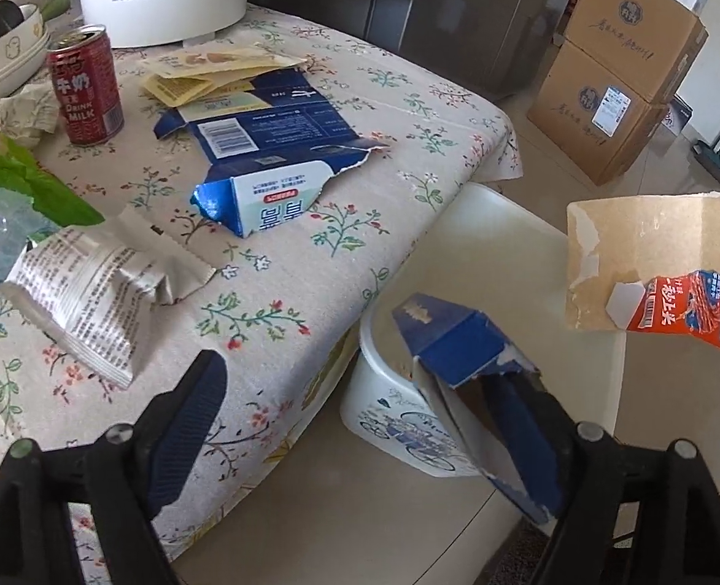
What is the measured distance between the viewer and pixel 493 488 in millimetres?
452

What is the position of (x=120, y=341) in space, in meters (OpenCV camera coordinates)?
(-0.106, 0.024, 0.143)

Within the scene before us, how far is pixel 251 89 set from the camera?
27.5 centimetres

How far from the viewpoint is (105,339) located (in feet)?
0.46

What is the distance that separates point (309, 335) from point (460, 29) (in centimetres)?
63.0

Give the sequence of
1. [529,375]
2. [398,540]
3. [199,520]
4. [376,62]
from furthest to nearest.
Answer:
[398,540], [376,62], [199,520], [529,375]

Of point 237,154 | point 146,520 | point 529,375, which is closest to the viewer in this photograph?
point 146,520

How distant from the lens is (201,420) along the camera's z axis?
0.09 meters

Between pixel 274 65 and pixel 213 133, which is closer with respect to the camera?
pixel 213 133

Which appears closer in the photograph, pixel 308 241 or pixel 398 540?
pixel 308 241

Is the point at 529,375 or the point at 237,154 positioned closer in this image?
the point at 529,375

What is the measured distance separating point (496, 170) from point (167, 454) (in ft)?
1.31

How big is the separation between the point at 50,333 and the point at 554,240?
400 millimetres

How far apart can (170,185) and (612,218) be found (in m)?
0.34

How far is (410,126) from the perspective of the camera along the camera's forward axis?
293 millimetres

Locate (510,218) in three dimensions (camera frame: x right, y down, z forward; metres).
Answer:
(0.150, -0.071, 0.348)

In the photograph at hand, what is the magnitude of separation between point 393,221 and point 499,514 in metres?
0.45

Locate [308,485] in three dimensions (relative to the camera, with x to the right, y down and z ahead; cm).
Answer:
(-6.1, 23.8, 41.6)

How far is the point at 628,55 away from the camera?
0.64 m

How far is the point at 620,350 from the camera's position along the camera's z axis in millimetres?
278

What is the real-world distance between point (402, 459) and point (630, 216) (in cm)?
36.6

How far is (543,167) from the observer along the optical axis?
87.5 cm

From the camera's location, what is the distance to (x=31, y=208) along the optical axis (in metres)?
0.12
